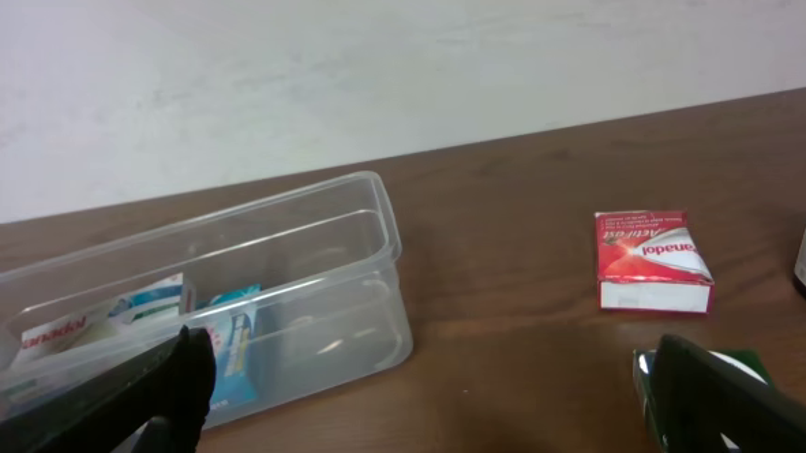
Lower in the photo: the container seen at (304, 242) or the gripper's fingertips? The gripper's fingertips are lower in the photo.
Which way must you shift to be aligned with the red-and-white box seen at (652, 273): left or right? Right, I think.
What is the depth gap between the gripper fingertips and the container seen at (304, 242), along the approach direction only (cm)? The container seen at (304, 242): 25.8 cm.
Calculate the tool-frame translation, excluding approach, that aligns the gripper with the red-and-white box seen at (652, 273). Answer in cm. It's 14.6 cm to the right and 9.2 cm down in the gripper's frame.
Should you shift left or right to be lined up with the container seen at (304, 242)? The container seen at (304, 242)? left.
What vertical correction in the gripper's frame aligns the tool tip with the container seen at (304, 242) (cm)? The up/down offset of the container seen at (304, 242) from the tool axis, in the gripper's frame, is 11.4 cm down.
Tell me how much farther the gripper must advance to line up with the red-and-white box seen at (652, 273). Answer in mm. Around 178 mm to go.
